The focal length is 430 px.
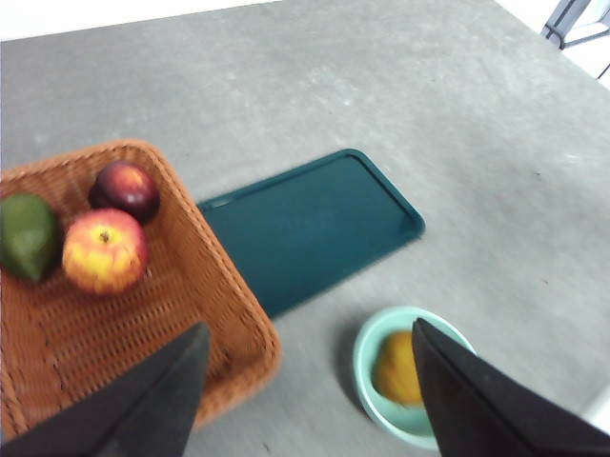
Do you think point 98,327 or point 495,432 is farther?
point 98,327

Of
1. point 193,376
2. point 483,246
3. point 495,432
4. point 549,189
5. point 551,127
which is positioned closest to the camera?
point 495,432

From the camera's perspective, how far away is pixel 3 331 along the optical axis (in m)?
0.337

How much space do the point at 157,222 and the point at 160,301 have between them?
8.7 cm

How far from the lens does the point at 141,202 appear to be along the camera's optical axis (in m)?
0.417

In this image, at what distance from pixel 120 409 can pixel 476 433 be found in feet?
0.221

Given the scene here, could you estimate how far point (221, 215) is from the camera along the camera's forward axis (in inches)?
19.61

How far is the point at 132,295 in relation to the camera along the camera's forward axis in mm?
415

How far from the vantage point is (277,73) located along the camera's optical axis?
67.9cm

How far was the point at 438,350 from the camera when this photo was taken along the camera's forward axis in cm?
10.1

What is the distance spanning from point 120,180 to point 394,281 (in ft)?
1.012

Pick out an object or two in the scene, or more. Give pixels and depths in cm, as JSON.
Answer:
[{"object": "yellowish fruit", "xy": [399, 367], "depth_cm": 39.7}, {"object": "basket", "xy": [115, 332], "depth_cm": 39.2}, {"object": "bowl", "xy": [363, 353], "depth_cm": 42.1}]

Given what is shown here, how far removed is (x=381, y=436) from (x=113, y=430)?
0.377 metres

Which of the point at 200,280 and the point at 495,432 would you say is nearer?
the point at 495,432

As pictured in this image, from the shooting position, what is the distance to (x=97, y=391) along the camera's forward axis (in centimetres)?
8.5

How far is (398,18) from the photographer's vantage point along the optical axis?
0.863 m

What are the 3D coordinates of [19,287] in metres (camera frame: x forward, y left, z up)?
(0.387, 0.260, -0.052)

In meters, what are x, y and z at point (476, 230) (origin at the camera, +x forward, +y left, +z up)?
(0.573, -0.216, -0.002)
